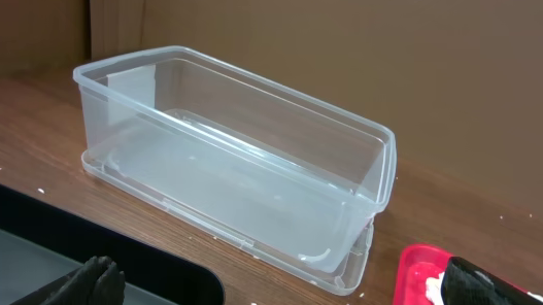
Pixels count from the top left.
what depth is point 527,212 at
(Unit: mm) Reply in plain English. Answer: From where the picture was taken, point 527,212 is about 549 mm away.
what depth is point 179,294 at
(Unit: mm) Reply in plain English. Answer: From where the picture was taken, point 179,294 is about 258 mm away.
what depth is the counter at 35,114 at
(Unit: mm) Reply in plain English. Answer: From where the picture was taken, the counter at 35,114 is about 434 mm away.
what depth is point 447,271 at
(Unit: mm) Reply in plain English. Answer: From where the picture was taken, point 447,271 is about 92 mm away.
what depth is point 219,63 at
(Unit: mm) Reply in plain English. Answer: From where the picture was taken, point 219,63 is about 469 mm away.
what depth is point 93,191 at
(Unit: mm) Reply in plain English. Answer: From where the picture was taken, point 93,191 is about 346 mm away.
